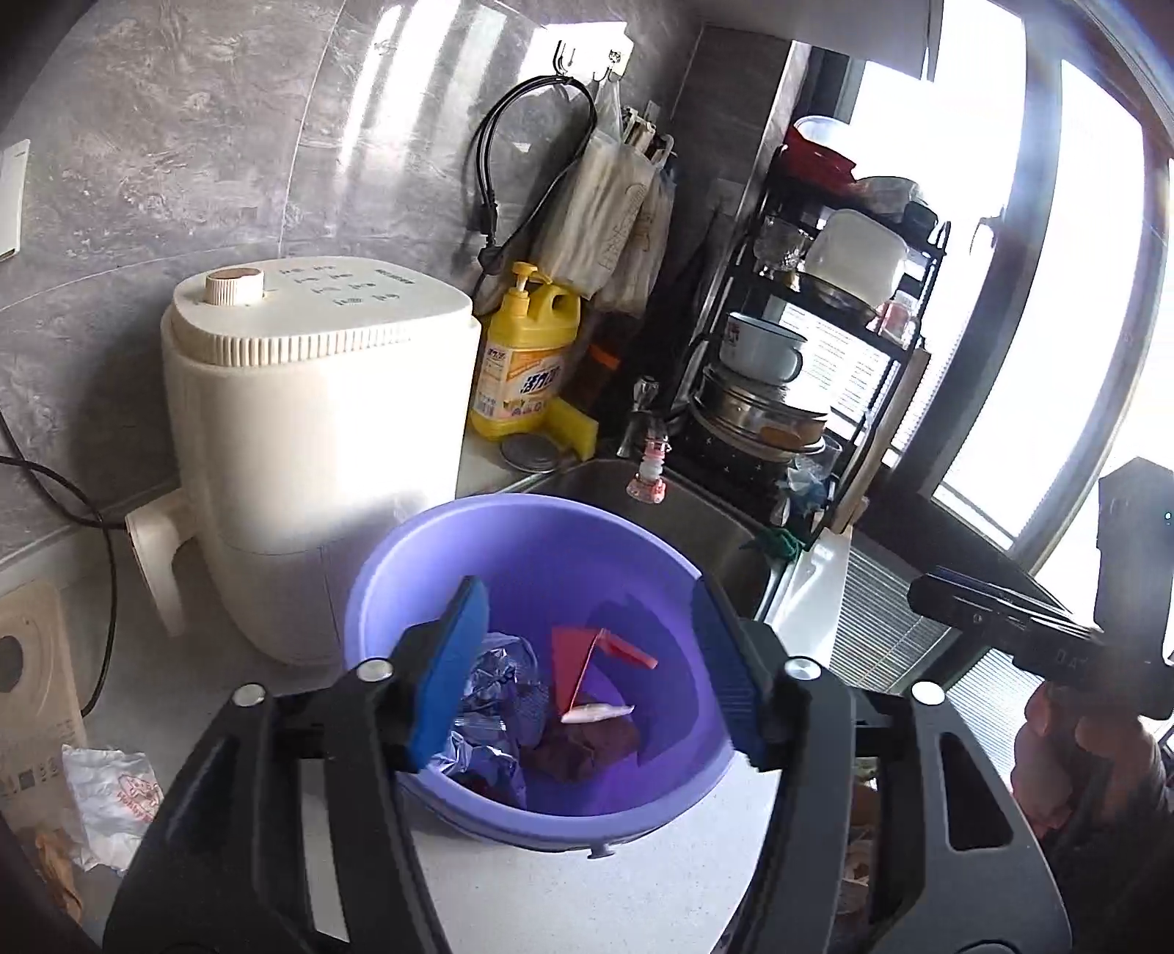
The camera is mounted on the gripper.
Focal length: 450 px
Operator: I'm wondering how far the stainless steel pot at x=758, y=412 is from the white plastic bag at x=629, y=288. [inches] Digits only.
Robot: 10.5
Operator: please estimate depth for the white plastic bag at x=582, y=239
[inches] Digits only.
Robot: 20.8
